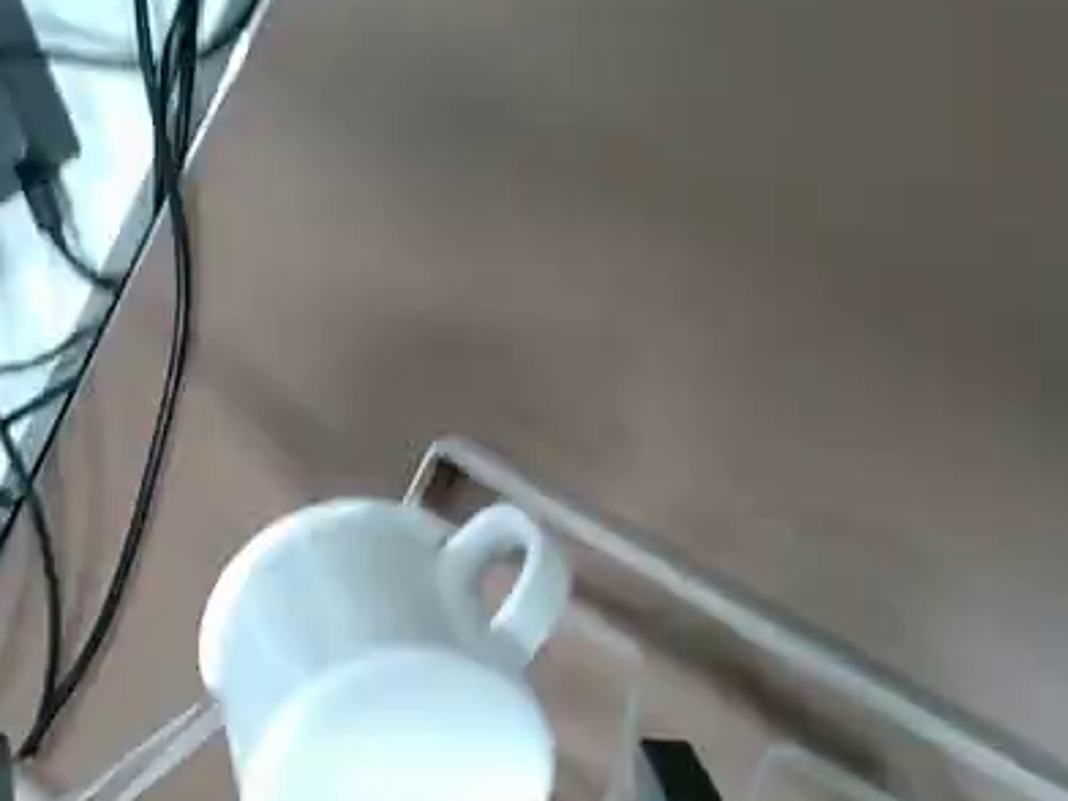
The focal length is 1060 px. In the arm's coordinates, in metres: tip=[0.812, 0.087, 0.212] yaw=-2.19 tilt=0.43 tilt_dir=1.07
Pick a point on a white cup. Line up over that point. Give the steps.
White cup: at (377, 704)
Spot straight below the gripper: (554, 547)
Gap right in the picture ≈ -0.016 m
Gap up in the picture ≈ -0.017 m
Picture right, in the arm's axes = (cos(yaw), sin(yaw)) = (cos(-2.19), sin(-2.19)) = (-0.580, -0.814)
Picture up, in the arm's axes = (-sin(yaw), cos(yaw)) = (0.814, -0.580)
Move = gap right × picture right + gap up × picture up = -0.016 × (-0.580, -0.814) + (-0.017) × (0.814, -0.580) = (-0.005, 0.023) m
New position = tip + move = (0.812, 0.087) + (-0.005, 0.023) = (0.807, 0.110) m
Distance to move = √((-0.005)² + 0.023²) = 0.024 m
Lined up before moving (within 0.02 m)? 0.024 ≥ 0.02, so no
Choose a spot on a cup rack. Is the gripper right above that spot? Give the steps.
Cup rack: at (736, 674)
Spot straight below the gripper: (554, 547)
Gap right in the picture ≈ 0.033 m
Gap up in the picture ≈ -0.069 m
Picture right, in the arm's axes = (cos(yaw), sin(yaw)) = (cos(-2.19), sin(-2.19)) = (-0.580, -0.814)
Picture up, in the arm's axes = (-sin(yaw), cos(yaw)) = (0.814, -0.580)
Move = gap right × picture right + gap up × picture up = 0.033 × (-0.580, -0.814) + (-0.069) × (0.814, -0.580) = (-0.075, 0.013) m
New position = tip + move = (0.812, 0.087) + (-0.075, 0.013) = (0.737, 0.100) m
Distance to move = √((-0.075)² + 0.013²) = 0.076 m
Lined up (within 0.02 m)? 0.076 ≥ 0.02, so no
